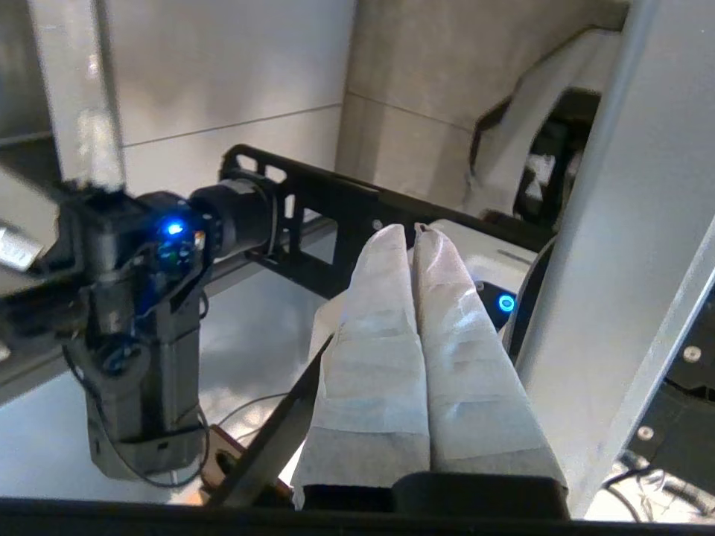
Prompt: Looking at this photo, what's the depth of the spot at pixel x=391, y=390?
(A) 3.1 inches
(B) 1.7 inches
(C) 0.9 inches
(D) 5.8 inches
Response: (A) 3.1 inches

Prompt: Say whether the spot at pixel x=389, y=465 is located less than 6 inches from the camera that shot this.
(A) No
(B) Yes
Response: (B) Yes

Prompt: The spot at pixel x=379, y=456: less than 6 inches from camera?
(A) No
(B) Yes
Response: (B) Yes

